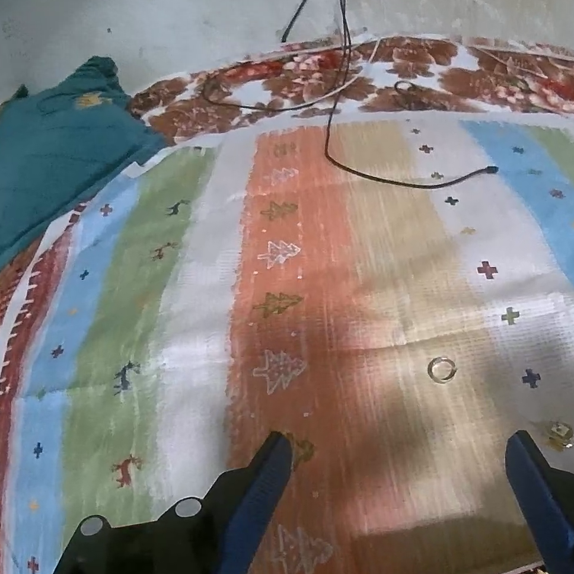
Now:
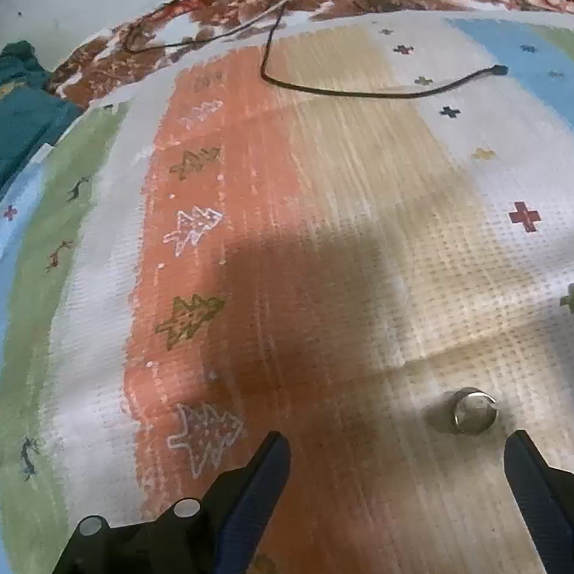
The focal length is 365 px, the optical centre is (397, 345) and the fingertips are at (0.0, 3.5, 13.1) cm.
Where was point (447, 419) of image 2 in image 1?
[427, 372]
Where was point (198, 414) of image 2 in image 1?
[277, 358]
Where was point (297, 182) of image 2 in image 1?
[350, 236]
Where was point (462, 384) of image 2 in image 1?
[438, 355]
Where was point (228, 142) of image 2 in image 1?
[303, 201]
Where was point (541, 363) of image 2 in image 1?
[485, 349]
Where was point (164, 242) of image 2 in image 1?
[258, 259]
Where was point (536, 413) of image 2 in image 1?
[479, 376]
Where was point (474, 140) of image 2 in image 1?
[464, 221]
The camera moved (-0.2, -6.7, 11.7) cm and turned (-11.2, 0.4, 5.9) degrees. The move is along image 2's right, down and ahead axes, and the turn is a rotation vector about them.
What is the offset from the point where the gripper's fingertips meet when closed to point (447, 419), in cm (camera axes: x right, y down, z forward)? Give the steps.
In image 1: (427, 372)
Lens distortion: small
Corrected for the turn = (427, 372) rotated by (11.2, -0.4, -5.9) degrees = (424, 297)
Parallax in y = 297 - 419 = -122 px
Pixels from centre = 297 - 345 = -48 px
Depth = (focal length * move down - pixels from centre * move ahead) / parallax = (365 * (-6.7) - (-48) * 11.7) / (-122) = (-2445.5 - (-561.6)) / (-122) = -1883.9 / (-122) = 15.4 cm
Right of the camera = (x - centre x) * depth / focal length = (447 - 397) * 15.4 / 365 = 2.1 cm
Down from the camera = (y - centre y) * depth / focal length = (419 - 345) * 15.4 / 365 = 3.1 cm
Offset = (right, down, depth) - fingertips = (2.1, 3.1, 15.4) - (0.0, 3.5, 13.1) = (2.1, -0.4, 2.3) cm
Would closing now pinch that exact spot? no
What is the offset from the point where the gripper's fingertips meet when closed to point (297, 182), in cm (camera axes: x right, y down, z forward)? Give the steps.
In image 1: (350, 236)
Lens distortion: too large to triangulate
Depth by eye ~ 20.0 cm
Right of the camera ~ -6.1 cm
Down from the camera ~ -9.9 cm
Offset = (right, down, depth) - fingertips = (-6.1, -9.9, 20.0) - (0.0, 3.5, 13.1) = (-6.1, -13.4, 6.9) cm
Would closing now pinch that exact spot? no
